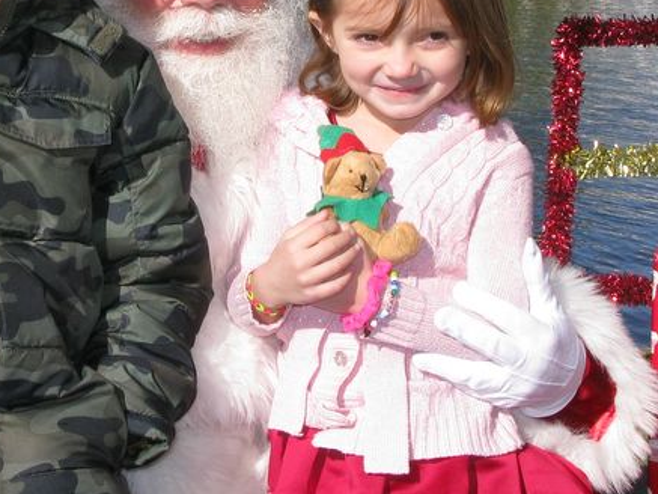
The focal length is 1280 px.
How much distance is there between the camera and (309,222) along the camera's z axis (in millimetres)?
2050

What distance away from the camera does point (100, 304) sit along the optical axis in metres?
2.03

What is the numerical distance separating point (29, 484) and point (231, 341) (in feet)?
1.81

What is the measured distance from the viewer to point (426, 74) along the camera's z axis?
86.0 inches

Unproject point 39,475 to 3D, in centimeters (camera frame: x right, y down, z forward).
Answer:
(-41, 33, 184)

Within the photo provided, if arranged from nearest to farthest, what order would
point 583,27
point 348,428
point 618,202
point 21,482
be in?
1. point 21,482
2. point 348,428
3. point 583,27
4. point 618,202

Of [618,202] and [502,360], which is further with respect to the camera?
[618,202]

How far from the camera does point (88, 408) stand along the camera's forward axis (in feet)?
6.29

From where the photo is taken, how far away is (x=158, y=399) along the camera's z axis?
6.50 ft

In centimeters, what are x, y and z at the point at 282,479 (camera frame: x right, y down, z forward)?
(-8, 39, 219)

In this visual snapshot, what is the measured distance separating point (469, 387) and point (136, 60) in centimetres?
76

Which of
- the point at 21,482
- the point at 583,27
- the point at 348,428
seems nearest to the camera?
the point at 21,482

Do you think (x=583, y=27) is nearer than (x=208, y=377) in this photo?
No

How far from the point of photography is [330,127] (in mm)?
2144

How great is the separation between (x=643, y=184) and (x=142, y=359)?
240 inches

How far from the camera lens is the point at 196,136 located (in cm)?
242

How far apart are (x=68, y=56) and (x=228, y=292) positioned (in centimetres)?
53

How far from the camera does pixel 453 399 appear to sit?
7.15 feet

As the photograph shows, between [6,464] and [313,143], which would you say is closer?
[6,464]

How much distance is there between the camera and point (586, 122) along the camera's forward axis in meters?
8.71

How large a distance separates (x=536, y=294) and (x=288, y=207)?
1.46 ft

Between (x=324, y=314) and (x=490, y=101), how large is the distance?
470mm

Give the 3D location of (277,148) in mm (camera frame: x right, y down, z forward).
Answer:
(-93, -178, 2313)
